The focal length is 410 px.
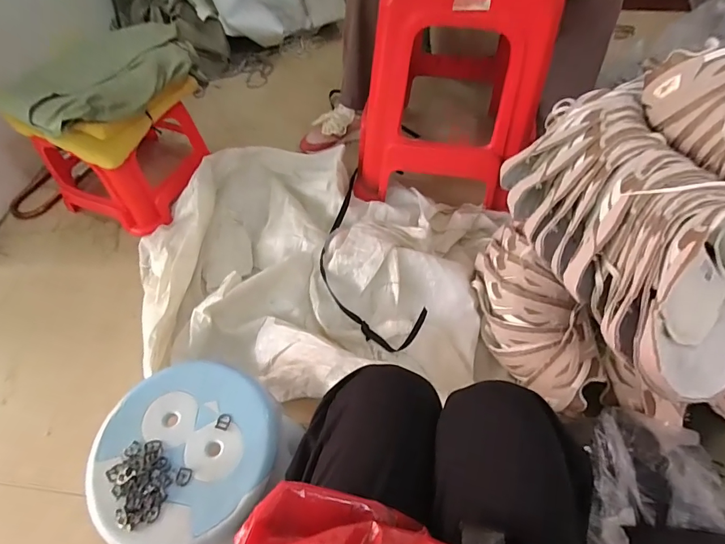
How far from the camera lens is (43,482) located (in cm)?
69.8

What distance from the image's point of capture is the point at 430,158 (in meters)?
0.911

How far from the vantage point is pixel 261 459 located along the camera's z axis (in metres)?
0.516

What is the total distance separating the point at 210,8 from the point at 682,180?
136.1 centimetres

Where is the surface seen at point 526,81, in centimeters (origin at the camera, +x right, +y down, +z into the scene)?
(29.5, -34.3, 74.6)

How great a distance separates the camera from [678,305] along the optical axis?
46.7 cm

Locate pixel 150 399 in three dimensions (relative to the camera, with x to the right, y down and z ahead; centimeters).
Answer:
(-28.5, 17.2, 55.1)

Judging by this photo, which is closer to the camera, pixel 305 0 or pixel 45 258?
pixel 45 258

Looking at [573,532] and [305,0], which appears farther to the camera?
[305,0]

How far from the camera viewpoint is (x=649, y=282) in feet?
1.539

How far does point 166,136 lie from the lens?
1121 millimetres

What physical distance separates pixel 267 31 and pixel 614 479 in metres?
1.490

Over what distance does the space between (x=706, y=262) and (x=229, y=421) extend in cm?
61.8

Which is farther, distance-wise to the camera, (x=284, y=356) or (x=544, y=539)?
(x=284, y=356)

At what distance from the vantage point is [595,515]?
0.567m

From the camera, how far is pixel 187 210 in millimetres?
954

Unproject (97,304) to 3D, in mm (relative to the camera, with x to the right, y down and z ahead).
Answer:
(-540, 67, 833)

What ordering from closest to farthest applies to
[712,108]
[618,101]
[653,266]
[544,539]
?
[544,539], [653,266], [712,108], [618,101]

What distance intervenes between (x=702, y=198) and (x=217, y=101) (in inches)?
48.20

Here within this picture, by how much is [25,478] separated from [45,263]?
440 millimetres

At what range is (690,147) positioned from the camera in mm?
615

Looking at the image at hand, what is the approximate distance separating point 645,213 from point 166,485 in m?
0.686

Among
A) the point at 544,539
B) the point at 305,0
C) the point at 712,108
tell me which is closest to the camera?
the point at 544,539
